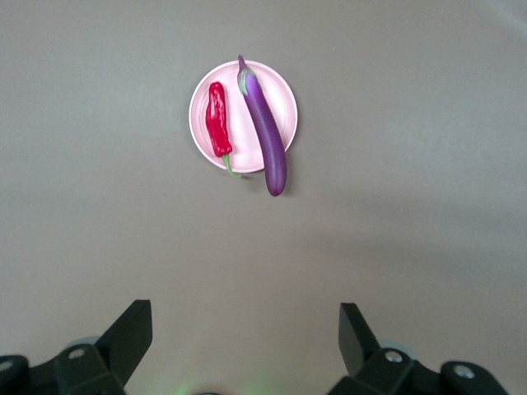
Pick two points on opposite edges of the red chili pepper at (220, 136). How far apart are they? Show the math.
True size ≈ 15.3 cm
Endpoints: (210, 84), (226, 168)
Apparent size = √((226 − 210)² + (168 − 84)²) = 86 px
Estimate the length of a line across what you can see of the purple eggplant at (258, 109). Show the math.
True size ≈ 22.5 cm
Endpoints: (246, 65), (282, 190)
Apparent size = √((282 − 246)² + (190 − 65)²) = 130 px
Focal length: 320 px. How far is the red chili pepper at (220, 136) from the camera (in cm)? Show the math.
Distance from the camera = focal length × true size / apparent size = 320 × 15.3 / 86 = 56.9 cm
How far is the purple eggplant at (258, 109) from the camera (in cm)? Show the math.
Distance from the camera = focal length × true size / apparent size = 320 × 22.5 / 130 = 55.4 cm
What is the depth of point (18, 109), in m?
0.61
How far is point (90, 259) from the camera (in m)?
0.66
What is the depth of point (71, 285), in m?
0.67
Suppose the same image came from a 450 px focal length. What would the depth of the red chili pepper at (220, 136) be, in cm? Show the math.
Distance from the camera = focal length × true size / apparent size = 450 × 15.3 / 86 = 80.1 cm
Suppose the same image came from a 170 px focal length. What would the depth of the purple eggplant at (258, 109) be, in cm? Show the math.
Distance from the camera = focal length × true size / apparent size = 170 × 22.5 / 130 = 29.4 cm
